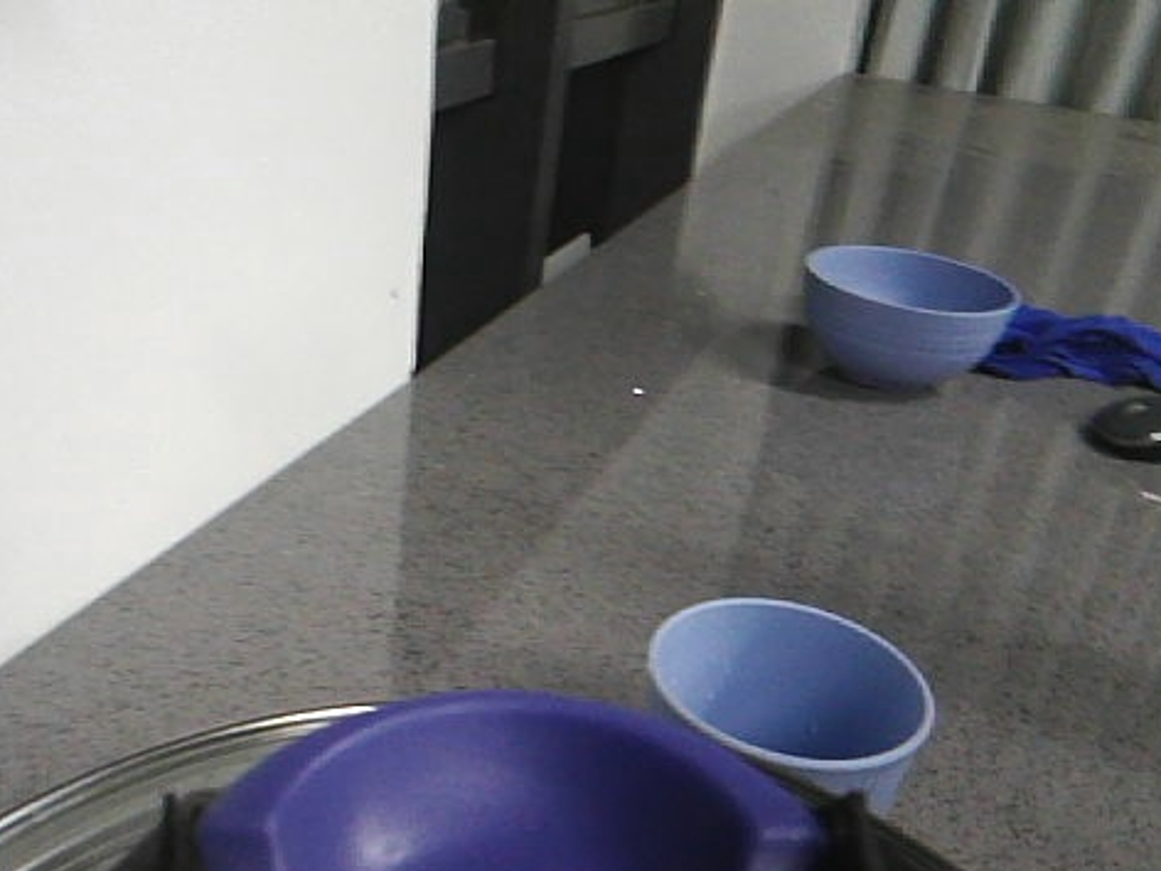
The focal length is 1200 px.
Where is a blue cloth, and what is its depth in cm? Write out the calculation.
Pixel: (1110, 350)
Edges: (1091, 380), (1096, 316)
Apparent size = sqrt((1096 - 1091)**2 + (380 - 316)**2) = 64 px
True size ~ 5.1 cm
Depth = focal length * true size / apparent size = 1200 * 5.1 / 64 = 95.6 cm
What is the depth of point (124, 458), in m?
0.524
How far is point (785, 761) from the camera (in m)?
0.341
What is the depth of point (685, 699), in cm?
39.3
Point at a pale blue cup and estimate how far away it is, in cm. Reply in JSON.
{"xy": [795, 687], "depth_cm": 40.2}
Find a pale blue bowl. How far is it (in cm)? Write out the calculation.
Pixel: (903, 318)
Edges: (808, 316), (1009, 316)
Apparent size = 1009 - 808 = 201 px
True size ~ 13.0 cm
Depth = focal length * true size / apparent size = 1200 * 13.0 / 201 = 77.6 cm
